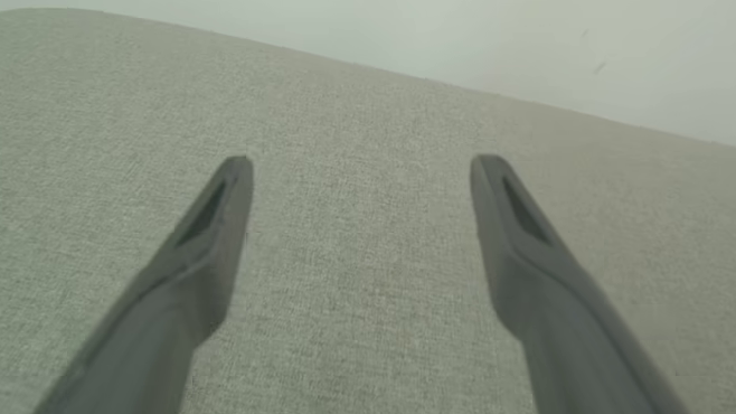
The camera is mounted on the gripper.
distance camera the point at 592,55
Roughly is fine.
61 centimetres, roughly.
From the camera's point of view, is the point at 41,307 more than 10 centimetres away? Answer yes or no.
yes
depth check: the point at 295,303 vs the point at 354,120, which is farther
The farther one is the point at 354,120.
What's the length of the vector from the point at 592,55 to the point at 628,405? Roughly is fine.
It's about 63 centimetres.
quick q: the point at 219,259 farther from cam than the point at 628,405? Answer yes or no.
yes
